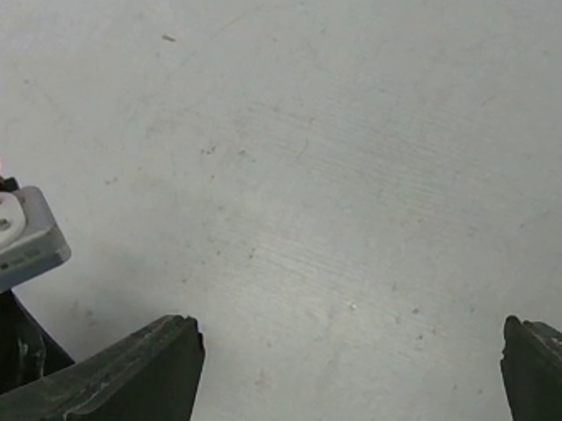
Camera-to-surface at (304,121) range? Give it in centimeters. Number only.
50.1
Camera-to-surface at (108,103) range? Give it in centimeters. Number only.
54.2
Camera-to-surface at (208,217) range? Give it in centimeters. Number only.
48.9
Camera-to-surface at (38,299) range? Give it in centimeters. Number only.
49.4
Camera-to-surface at (476,373) range? Give it in centimeters. Number only.
41.3
